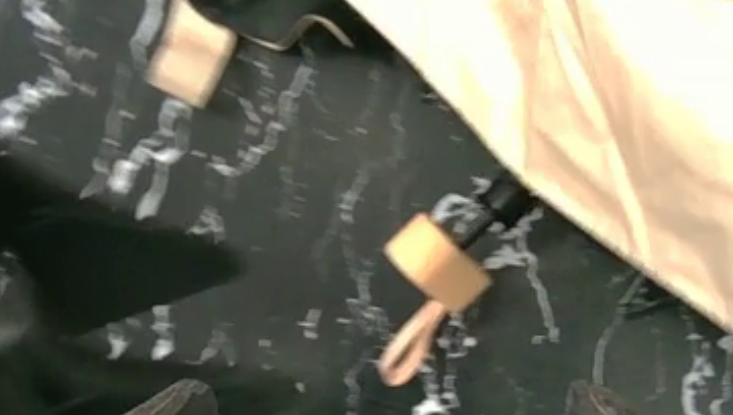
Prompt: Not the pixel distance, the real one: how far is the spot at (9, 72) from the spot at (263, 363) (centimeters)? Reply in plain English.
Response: The distance of the spot at (9, 72) from the spot at (263, 363) is about 27.5 cm.

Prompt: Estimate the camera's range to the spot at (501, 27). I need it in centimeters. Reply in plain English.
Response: The depth of the spot at (501, 27) is 24.7 cm.

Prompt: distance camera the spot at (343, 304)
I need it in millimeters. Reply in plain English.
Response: Relative to the camera, the spot at (343, 304) sits at a depth of 469 mm.

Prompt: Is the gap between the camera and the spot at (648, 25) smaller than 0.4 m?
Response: yes

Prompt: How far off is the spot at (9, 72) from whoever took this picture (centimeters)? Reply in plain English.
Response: The spot at (9, 72) sits 60.6 cm from the camera.

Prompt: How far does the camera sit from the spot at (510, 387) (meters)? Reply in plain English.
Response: The range from the camera to the spot at (510, 387) is 0.420 m.

